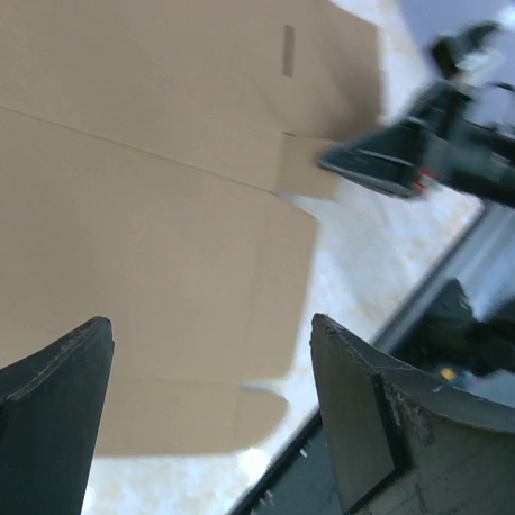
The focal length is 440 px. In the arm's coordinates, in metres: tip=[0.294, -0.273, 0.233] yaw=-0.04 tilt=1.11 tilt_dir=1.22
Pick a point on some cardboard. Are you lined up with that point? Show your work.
Cardboard: at (105, 165)
Going straight down, the gripper lands at: (67, 331)
Gap right in the picture ≈ 0.023 m
Gap up in the picture ≈ 0.133 m
Picture right, in the arm's axes = (cos(yaw), sin(yaw)) = (cos(-0.04), sin(-0.04)) = (0.999, -0.040)
Picture up, in the arm's axes = (-sin(yaw), cos(yaw)) = (0.040, 0.999)
Move = gap right × picture right + gap up × picture up = 0.023 × (0.999, -0.040) + 0.133 × (0.040, 0.999) = (0.028, 0.132) m
New position = tip + move = (0.294, -0.273) + (0.028, 0.132) = (0.322, -0.141) m
Length of the move = √(0.028² + 0.132²) = 0.135 m
Lined up (within 0.02 m)? 0.135 ≥ 0.02, so no
